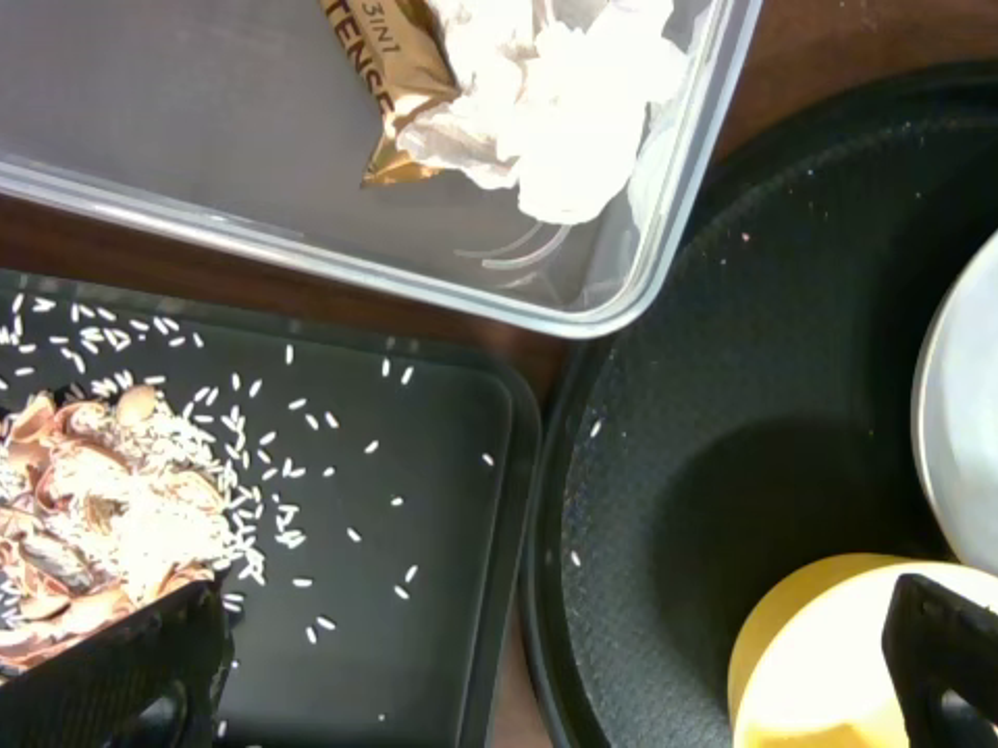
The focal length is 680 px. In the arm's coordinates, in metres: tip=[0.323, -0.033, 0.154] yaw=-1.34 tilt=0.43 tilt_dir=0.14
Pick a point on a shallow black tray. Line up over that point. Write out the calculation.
Shallow black tray: pixel (730, 474)
Spot straight below the gripper: (542, 455)
Error right in the image ~ 0.073 m
Error up in the image ~ -0.008 m
Image right, in the arm's axes = (cos(yaw), sin(yaw)) = (cos(-1.34), sin(-1.34)) = (0.229, -0.973)
Image up, in the arm's axes = (-sin(yaw), cos(yaw)) = (0.973, 0.229)
Move = error right * image right + error up * image up = 0.073 * (0.229, -0.973) + (-0.008) * (0.973, 0.229) = (0.009, -0.073) m
Goal = tip + move = (0.323, -0.033) + (0.009, -0.073) = (0.332, -0.106) m
Distance to move = sqrt(0.009**2 + (-0.073)**2) = 0.074 m
Lined up before moving (within 0.02 m)? 0.074 >= 0.02, so no
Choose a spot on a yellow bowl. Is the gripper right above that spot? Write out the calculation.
Yellow bowl: pixel (813, 697)
Spot straight below the gripper: (542, 455)
Error right in the image ~ 0.105 m
Error up in the image ~ -0.094 m
Image right, in the arm's axes = (cos(yaw), sin(yaw)) = (cos(-1.34), sin(-1.34)) = (0.229, -0.973)
Image up, in the arm's axes = (-sin(yaw), cos(yaw)) = (0.973, 0.229)
Move = error right * image right + error up * image up = 0.105 * (0.229, -0.973) + (-0.094) * (0.973, 0.229) = (-0.067, -0.124) m
Goal = tip + move = (0.323, -0.033) + (-0.067, -0.124) = (0.256, -0.157) m
Distance to move = sqrt((-0.067)**2 + (-0.124)**2) = 0.141 m
Lined up (within 0.02 m)? 0.141 >= 0.02, so no
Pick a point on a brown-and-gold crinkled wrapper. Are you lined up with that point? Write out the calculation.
Brown-and-gold crinkled wrapper: pixel (387, 69)
Spot straight below the gripper: (542, 455)
Error right in the image ~ -0.051 m
Error up in the image ~ 0.126 m
Image right, in the arm's axes = (cos(yaw), sin(yaw)) = (cos(-1.34), sin(-1.34)) = (0.229, -0.973)
Image up, in the arm's axes = (-sin(yaw), cos(yaw)) = (0.973, 0.229)
Move = error right * image right + error up * image up = -0.051 * (0.229, -0.973) + 0.126 * (0.973, 0.229) = (0.111, 0.078) m
Goal = tip + move = (0.323, -0.033) + (0.111, 0.078) = (0.434, 0.045) m
Distance to move = sqrt(0.111**2 + 0.078**2) = 0.136 m
Lined up (within 0.02 m)? 0.136 >= 0.02, so no
